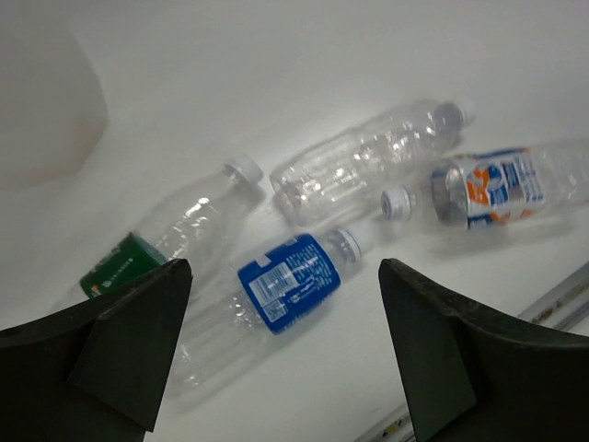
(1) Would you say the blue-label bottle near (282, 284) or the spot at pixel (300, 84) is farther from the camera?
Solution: The spot at pixel (300, 84).
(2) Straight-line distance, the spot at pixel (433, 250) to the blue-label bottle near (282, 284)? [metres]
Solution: 0.16 m.
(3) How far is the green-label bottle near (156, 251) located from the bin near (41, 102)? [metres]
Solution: 0.15 m.
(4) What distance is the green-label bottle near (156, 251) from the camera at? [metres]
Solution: 0.29 m.
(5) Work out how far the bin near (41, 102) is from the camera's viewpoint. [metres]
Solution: 0.28 m.
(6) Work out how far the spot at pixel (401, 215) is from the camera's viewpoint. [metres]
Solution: 0.31 m.
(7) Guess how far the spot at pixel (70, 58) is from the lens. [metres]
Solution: 0.39 m.
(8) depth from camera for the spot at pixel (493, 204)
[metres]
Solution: 0.30 m.
